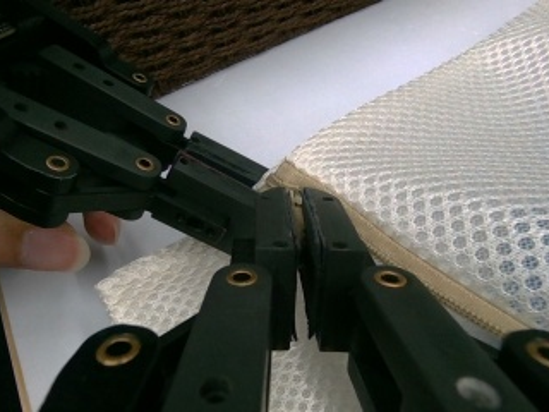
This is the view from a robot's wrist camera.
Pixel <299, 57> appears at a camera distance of 271 millimetres.
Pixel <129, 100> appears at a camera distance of 121 millimetres.
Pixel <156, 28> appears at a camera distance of 219 millimetres.
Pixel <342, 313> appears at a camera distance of 76 millimetres.
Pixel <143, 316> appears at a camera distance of 106 millimetres.
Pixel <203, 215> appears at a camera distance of 119 millimetres.
